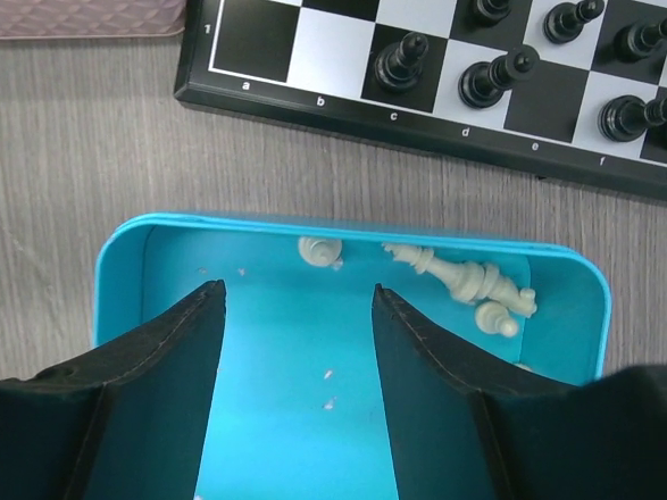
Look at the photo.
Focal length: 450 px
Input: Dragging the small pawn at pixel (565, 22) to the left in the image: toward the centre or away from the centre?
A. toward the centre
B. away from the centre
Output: A
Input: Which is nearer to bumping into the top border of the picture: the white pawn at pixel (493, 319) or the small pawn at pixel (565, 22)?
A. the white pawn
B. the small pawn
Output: B
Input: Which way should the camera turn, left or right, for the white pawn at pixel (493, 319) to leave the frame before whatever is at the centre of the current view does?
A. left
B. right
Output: A
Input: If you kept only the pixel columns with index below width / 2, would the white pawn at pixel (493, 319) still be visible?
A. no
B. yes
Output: A
